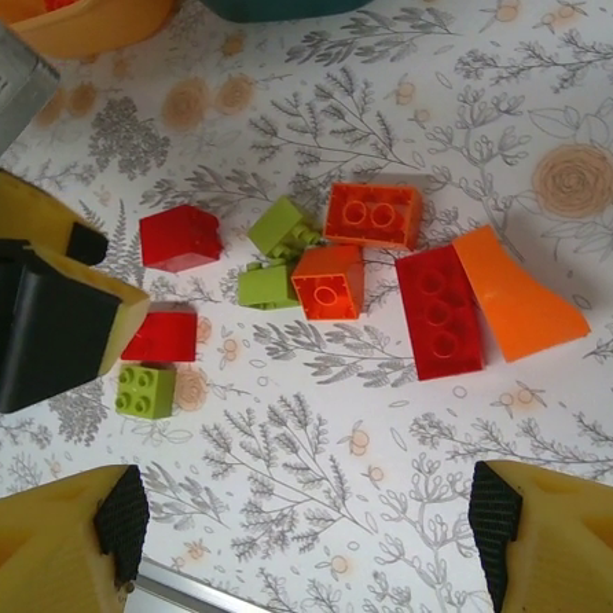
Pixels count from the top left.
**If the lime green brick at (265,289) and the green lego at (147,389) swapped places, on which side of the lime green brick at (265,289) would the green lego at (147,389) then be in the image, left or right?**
right

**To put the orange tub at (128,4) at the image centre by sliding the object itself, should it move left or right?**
right

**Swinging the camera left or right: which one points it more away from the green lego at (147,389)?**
right

